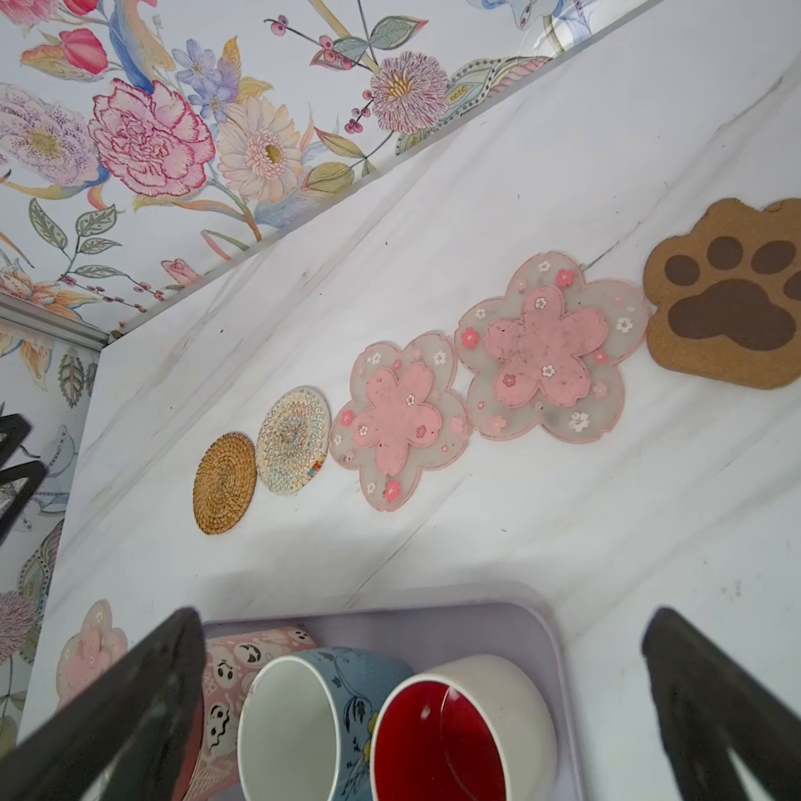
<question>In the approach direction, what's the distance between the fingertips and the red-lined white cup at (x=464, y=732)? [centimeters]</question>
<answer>~10.2cm.</answer>
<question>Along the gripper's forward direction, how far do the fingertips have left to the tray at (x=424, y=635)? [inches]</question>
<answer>~6.1in.</answer>
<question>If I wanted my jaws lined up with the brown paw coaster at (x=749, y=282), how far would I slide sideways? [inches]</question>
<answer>Right: 8.6in.</answer>
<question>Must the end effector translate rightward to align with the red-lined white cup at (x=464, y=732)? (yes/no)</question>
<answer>Yes.</answer>
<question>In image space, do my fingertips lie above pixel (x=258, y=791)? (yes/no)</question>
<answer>Yes.</answer>
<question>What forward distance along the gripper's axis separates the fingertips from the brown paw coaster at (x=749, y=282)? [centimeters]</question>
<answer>~22.0cm.</answer>
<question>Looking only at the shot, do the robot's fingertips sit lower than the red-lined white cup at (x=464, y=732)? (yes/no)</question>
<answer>No.</answer>
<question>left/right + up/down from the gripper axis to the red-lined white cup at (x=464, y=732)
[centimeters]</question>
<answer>Right: 3.2cm / down: 23.8cm.</answer>
